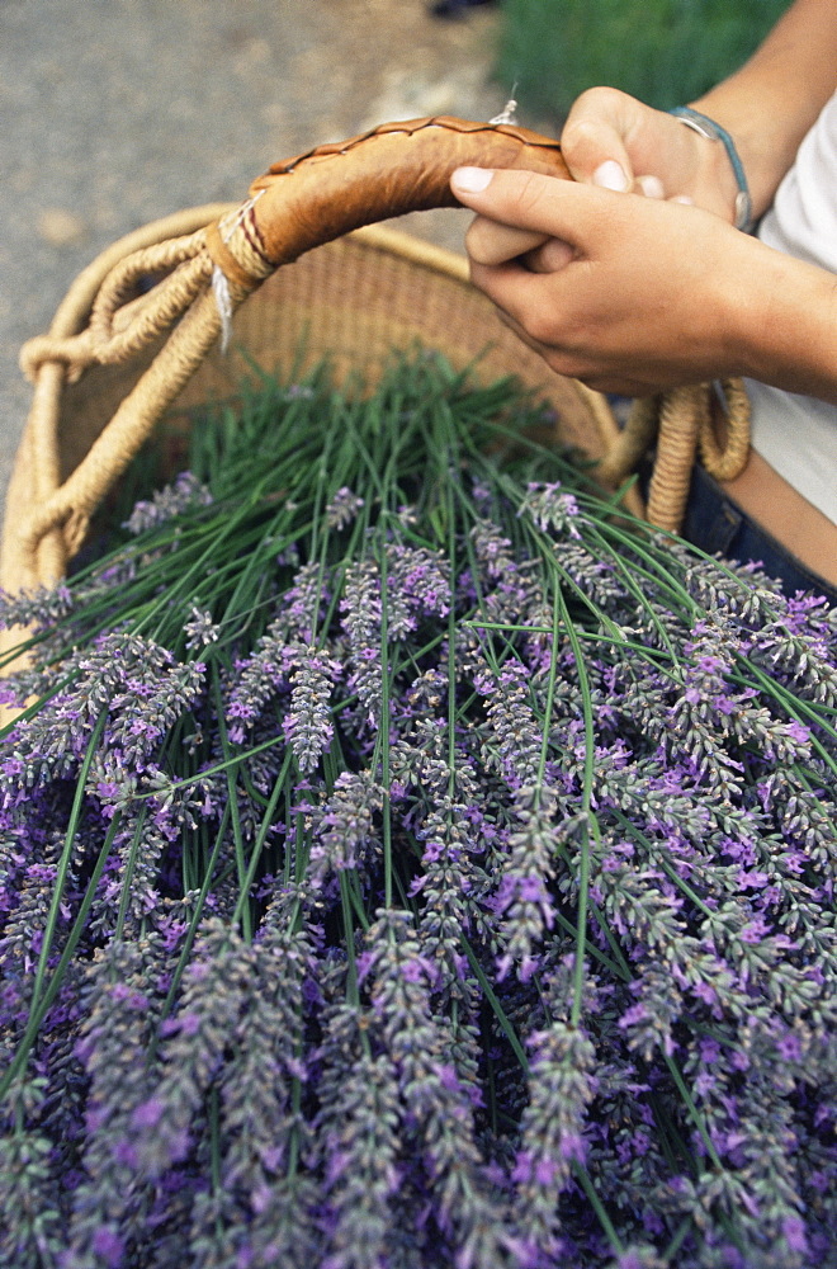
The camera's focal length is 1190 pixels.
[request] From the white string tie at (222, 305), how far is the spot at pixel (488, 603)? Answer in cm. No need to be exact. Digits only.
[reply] 21
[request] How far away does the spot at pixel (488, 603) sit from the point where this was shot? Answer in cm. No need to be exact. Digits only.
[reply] 57
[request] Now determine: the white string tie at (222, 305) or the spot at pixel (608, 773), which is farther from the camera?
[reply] white string tie at (222, 305)
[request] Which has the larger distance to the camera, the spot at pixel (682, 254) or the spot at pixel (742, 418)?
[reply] spot at pixel (742, 418)
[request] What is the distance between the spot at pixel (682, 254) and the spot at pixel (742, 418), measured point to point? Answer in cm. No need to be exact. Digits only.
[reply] 12
